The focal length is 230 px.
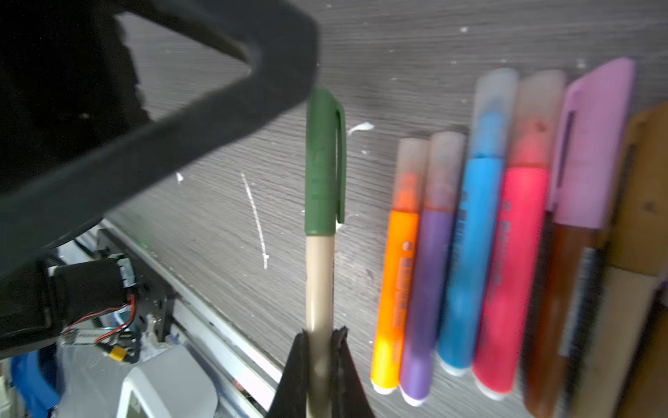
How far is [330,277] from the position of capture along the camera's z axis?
8.4 cm

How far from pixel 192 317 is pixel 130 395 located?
7.2 cm

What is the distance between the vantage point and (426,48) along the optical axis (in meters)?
0.125

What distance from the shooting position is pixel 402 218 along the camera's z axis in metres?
0.122

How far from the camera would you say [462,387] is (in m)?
0.122

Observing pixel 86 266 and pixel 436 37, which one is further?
pixel 86 266

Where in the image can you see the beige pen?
[320,283]

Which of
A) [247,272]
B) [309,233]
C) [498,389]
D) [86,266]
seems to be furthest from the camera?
[86,266]

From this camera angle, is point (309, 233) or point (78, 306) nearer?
point (309, 233)

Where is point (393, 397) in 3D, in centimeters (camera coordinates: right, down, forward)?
(4.4, 10.6, 14.2)

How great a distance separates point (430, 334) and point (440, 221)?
0.054m

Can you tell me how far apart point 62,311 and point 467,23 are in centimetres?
39.9

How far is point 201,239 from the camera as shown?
0.773 ft

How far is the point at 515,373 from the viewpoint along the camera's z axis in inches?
4.37

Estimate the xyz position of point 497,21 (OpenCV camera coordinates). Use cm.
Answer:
(8.3, -8.3, 11.0)

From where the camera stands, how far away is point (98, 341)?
26.1 centimetres

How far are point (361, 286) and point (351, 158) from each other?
77mm

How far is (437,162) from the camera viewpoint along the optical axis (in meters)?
0.118
